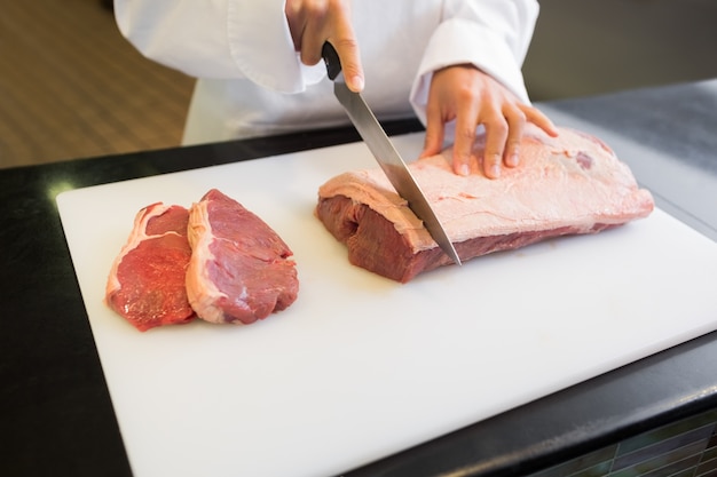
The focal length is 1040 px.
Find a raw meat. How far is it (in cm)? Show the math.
Location: (483, 204)
Edges: (328, 229), (635, 181)
Span in pixels = √((635 − 328)² + (229 − 181)²) = 311 px
Physical span ≈ 32.9 cm
Distance = focal length × physical span ÷ span in pixels = 1040 × 32.9 ÷ 311 = 110.0 cm
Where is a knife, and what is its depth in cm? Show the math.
Location: (386, 151)
Edges: (322, 48), (457, 263)
Span in pixels = √((457 − 322)² + (263 − 48)²) = 254 px
Physical span ≈ 26.4 cm
Distance = focal length × physical span ÷ span in pixels = 1040 × 26.4 ÷ 254 = 108.1 cm
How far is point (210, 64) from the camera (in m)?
1.210
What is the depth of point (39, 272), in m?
1.010
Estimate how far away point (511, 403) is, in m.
0.929
